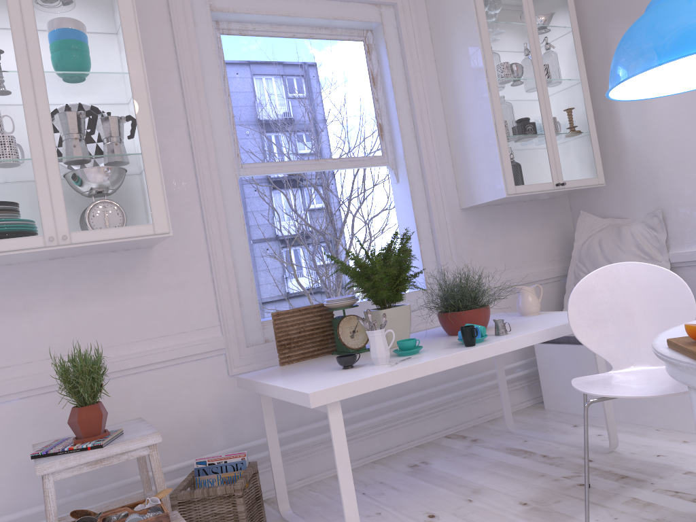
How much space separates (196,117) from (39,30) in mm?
793

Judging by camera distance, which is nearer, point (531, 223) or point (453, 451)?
point (453, 451)

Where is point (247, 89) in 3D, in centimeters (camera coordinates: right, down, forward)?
(-53, -90, 317)

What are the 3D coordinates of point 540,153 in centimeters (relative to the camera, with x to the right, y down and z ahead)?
(108, -60, 341)

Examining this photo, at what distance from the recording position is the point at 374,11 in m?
3.48

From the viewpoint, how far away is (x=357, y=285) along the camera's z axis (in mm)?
2568

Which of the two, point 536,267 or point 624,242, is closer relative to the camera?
point 624,242

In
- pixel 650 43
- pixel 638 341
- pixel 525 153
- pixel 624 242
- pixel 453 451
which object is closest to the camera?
pixel 650 43

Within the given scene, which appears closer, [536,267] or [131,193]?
[131,193]

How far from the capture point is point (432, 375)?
3.39m

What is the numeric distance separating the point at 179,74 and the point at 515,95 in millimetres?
1805

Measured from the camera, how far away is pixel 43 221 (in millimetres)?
2164

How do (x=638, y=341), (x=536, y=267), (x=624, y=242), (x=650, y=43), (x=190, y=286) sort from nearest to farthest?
1. (x=650, y=43)
2. (x=638, y=341)
3. (x=190, y=286)
4. (x=624, y=242)
5. (x=536, y=267)

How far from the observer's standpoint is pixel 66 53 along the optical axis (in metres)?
2.25

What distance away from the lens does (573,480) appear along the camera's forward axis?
7.96 ft

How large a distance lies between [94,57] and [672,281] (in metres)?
2.33

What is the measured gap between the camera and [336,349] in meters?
2.78

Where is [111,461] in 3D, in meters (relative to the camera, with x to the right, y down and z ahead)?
(-0.80, 0.68, 2.04)

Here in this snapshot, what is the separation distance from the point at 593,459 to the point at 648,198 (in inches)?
67.4

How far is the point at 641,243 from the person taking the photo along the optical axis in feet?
11.6

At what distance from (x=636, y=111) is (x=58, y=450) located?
3.43 m

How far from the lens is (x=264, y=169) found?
3.16m

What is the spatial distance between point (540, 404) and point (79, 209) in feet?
9.10
